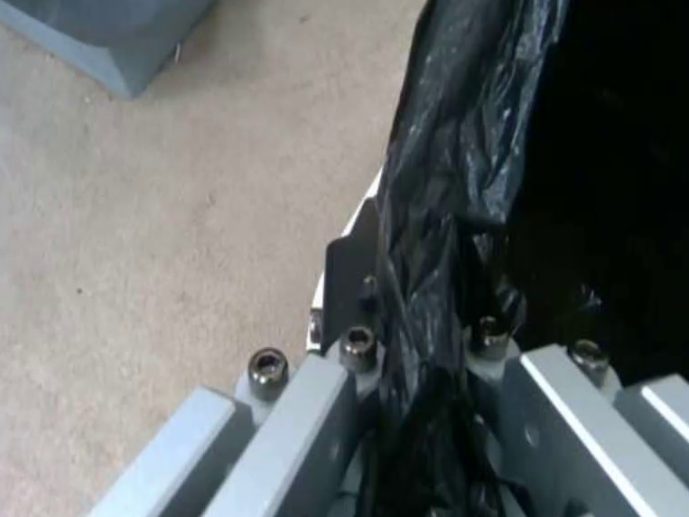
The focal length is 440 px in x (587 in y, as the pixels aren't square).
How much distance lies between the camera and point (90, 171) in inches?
21.02

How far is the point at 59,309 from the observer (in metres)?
0.470

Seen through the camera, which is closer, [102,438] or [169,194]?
[102,438]

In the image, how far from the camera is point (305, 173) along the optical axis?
0.522m

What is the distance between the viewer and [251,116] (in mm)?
555

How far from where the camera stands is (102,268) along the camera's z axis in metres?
0.486

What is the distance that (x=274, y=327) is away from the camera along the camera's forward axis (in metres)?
0.457

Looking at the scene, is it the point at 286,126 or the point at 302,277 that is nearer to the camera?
the point at 302,277

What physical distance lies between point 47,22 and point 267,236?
263 mm

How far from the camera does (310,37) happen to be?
1.965ft

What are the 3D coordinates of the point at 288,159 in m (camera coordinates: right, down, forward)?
(-0.067, -0.089, 0.530)

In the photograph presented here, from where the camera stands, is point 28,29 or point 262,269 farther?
point 28,29

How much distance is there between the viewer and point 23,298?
0.476 meters

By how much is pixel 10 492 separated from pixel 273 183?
13.42 inches

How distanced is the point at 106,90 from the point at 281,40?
24.1 cm

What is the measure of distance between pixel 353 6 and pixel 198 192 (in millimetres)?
296

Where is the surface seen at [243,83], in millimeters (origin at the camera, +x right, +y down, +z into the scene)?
(-133, -173, 575)

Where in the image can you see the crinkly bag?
(462, 133)
